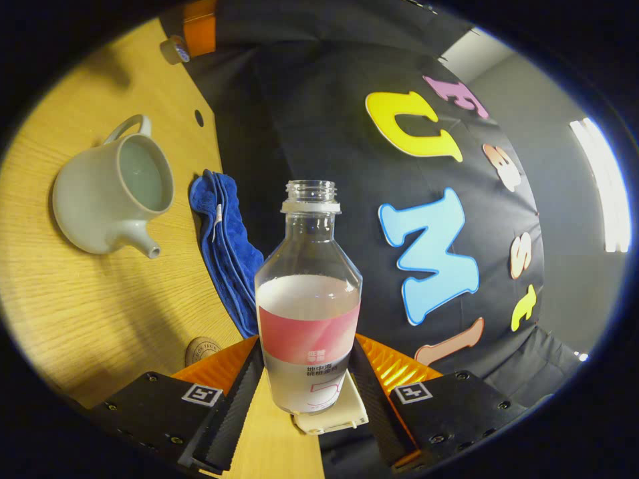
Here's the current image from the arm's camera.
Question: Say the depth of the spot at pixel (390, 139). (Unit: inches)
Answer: 19.7 in.

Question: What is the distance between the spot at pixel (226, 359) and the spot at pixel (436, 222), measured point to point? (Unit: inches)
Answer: 22.5 in.

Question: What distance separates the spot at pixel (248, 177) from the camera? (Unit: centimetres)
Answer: 47.8 cm.

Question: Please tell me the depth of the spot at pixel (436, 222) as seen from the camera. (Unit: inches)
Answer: 20.3 in.

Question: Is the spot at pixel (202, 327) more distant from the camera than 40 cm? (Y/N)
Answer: N.

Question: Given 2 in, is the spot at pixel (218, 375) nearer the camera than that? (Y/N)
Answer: N.

